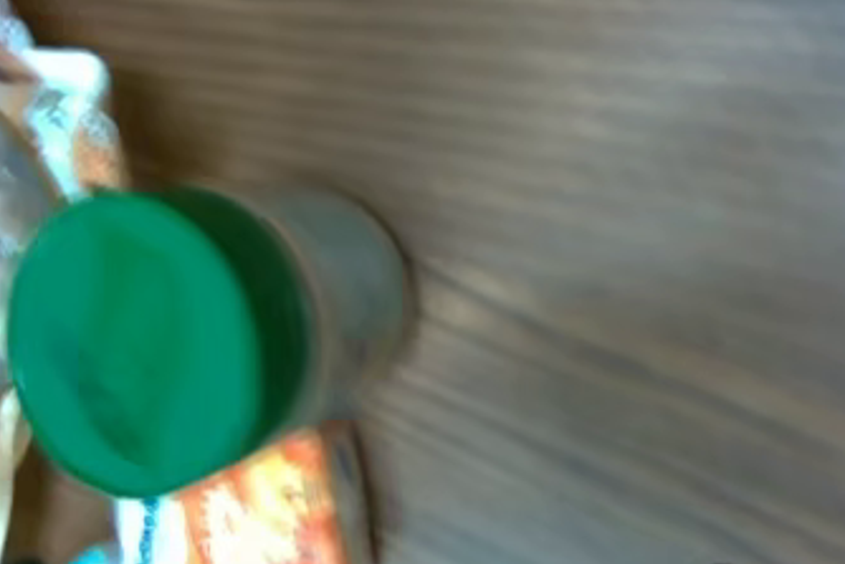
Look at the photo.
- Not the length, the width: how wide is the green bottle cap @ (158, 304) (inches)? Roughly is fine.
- About 3in.
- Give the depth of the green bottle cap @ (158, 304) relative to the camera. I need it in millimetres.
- About 163mm.
